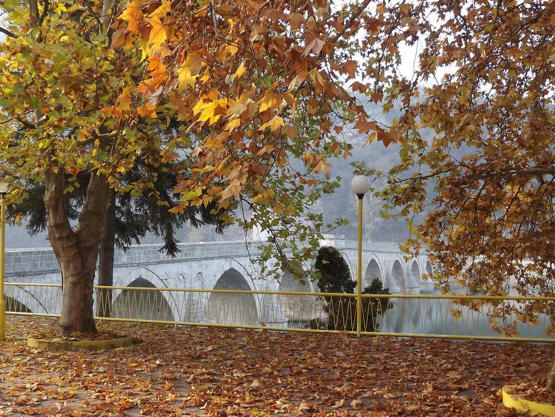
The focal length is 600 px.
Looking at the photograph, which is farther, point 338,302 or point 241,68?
point 338,302

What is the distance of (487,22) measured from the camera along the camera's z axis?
10.1 metres

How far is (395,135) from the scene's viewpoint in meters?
3.43

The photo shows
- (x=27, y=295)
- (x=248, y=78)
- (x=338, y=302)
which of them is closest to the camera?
(x=248, y=78)

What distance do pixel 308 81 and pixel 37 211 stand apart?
39.2 ft

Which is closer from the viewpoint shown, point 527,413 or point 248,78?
point 248,78

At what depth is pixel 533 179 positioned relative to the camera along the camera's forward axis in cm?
1201

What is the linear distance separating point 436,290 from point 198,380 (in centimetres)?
6177

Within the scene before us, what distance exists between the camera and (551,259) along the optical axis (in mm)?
10216

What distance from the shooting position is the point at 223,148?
4.27 meters

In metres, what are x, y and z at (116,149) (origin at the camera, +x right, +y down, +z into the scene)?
(-2.51, -0.93, 9.48)

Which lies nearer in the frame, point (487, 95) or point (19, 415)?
point (19, 415)

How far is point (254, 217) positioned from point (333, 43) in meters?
7.39

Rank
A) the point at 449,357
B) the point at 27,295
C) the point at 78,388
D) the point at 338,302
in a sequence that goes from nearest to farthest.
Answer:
1. the point at 78,388
2. the point at 449,357
3. the point at 338,302
4. the point at 27,295

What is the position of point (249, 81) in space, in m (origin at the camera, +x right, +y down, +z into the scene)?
(-0.22, -0.99, 4.70)

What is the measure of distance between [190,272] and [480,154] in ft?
63.5

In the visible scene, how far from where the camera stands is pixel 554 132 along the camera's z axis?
10.5 meters

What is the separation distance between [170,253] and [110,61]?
28.0 feet

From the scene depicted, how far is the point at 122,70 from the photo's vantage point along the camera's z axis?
9381mm

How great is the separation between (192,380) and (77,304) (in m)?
4.01

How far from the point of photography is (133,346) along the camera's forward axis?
35.1 ft

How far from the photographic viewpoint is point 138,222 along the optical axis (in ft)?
56.1

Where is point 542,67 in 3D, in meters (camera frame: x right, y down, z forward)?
(4.08, -2.17, 9.25)
